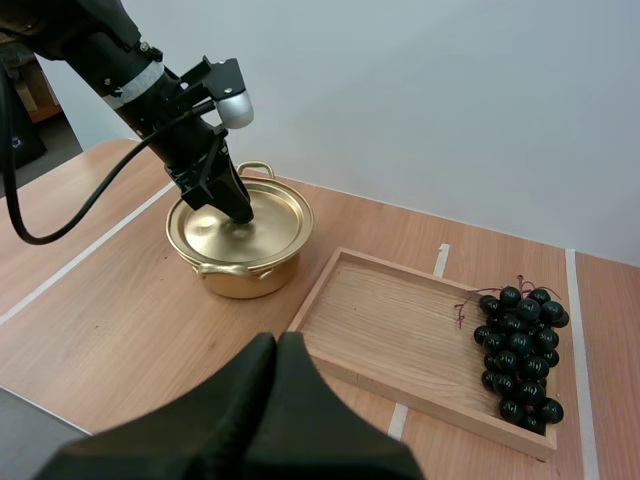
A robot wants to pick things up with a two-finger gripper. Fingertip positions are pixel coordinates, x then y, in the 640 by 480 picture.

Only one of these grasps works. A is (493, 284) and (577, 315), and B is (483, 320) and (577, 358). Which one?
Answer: B

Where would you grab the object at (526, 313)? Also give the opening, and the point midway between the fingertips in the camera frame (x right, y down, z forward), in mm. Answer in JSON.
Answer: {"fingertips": [[469, 341], [560, 377]], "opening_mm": 85, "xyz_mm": [187, 113, 376]}

